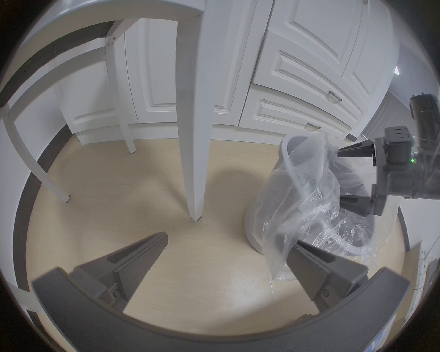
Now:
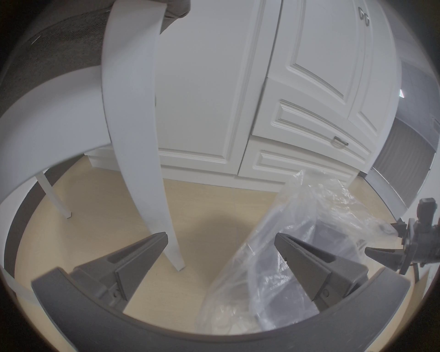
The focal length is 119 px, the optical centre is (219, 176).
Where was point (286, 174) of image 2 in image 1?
[284, 125]
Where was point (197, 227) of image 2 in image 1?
[206, 178]
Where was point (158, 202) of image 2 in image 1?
[211, 94]
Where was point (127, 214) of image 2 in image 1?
[131, 178]
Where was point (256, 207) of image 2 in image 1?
[258, 157]
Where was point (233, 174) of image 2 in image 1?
[233, 126]
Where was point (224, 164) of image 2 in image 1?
[225, 115]
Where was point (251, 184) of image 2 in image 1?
[252, 136]
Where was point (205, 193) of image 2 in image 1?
hidden
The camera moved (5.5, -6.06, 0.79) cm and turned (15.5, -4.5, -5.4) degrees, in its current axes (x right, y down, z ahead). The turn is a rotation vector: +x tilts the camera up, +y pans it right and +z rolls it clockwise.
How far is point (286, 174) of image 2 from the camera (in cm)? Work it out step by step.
In image 1: (284, 125)
Lens distortion: too large to triangulate
Depth by eye ≈ 48.6 cm
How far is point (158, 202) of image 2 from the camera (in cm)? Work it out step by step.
In image 1: (211, 94)
Lens distortion: too large to triangulate
Depth by eye ≈ 8.8 cm
